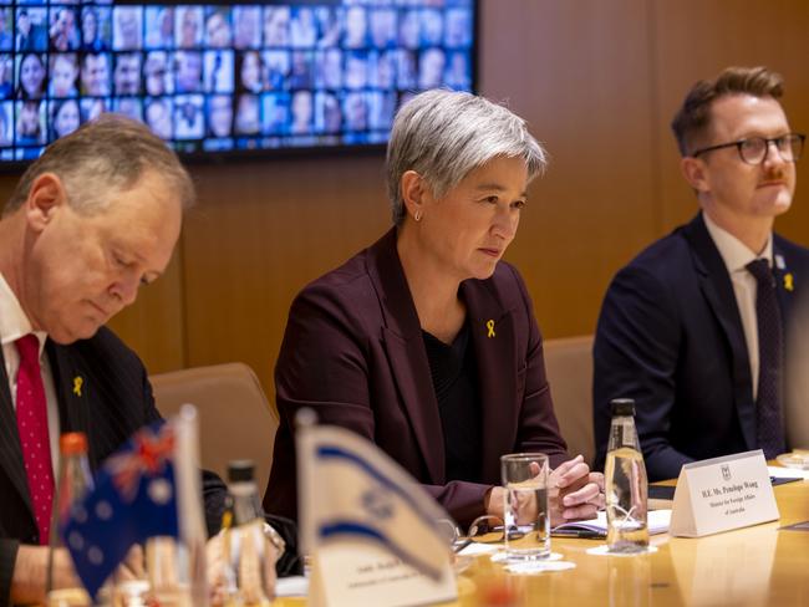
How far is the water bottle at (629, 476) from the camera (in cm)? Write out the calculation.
Edges: (623, 398), (628, 553)
Physical span across the line of sight ≈ 27.3 cm
Span in the image = √((628 - 623)² + (553 - 398)²) = 155 px
Focal length ≈ 2200 px
Distance from the camera = focal length × physical span / span in the image = 2200 × 27.3 / 155 = 387.5 cm
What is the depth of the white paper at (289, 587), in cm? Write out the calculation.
Edges: (276, 587), (307, 586)
Physical span across the line of sight ≈ 5.0 cm
Span in the image = √((307 - 276)² + (587 - 586)²) = 31 px
Distance from the camera = focal length × physical span / span in the image = 2200 × 5.0 / 31 = 354.8 cm
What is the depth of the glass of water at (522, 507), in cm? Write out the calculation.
Edges: (524, 453), (527, 560)
Physical span across the line of sight ≈ 18.3 cm
Span in the image = √((527 - 524)² + (560 - 453)²) = 107 px
Distance from the camera = focal length × physical span / span in the image = 2200 × 18.3 / 107 = 376.3 cm
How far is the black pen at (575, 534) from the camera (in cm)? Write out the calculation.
Edges: (551, 532), (606, 535)
Physical span across the line of sight ≈ 10.2 cm
Span in the image = √((606 - 551)² + (535 - 532)²) = 55 px
Distance from the camera = focal length × physical span / span in the image = 2200 × 10.2 / 55 = 408.0 cm
